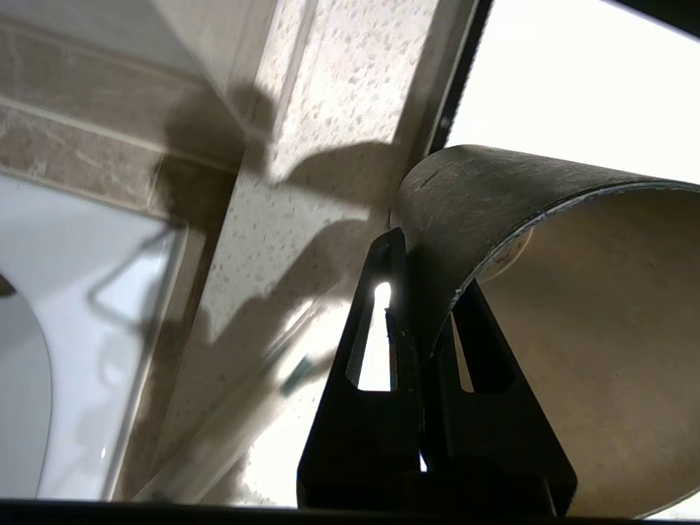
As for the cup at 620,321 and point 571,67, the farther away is point 571,67.
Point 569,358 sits 0.160 meters from the camera.
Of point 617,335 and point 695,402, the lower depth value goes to point 695,402.
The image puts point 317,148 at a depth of 0.312 meters.
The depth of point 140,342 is 0.546 meters.
